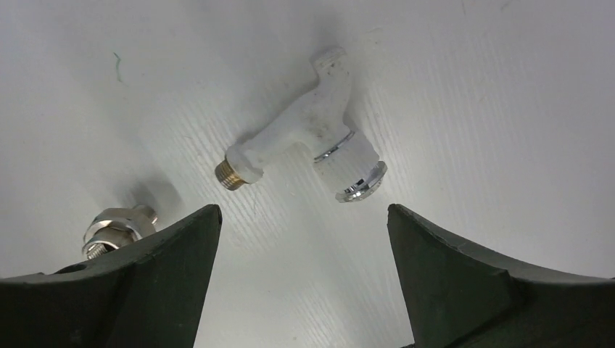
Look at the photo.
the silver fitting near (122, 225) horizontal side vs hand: Left.
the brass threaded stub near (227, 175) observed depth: 19.5 centimetres.
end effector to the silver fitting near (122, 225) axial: 1.5 centimetres.
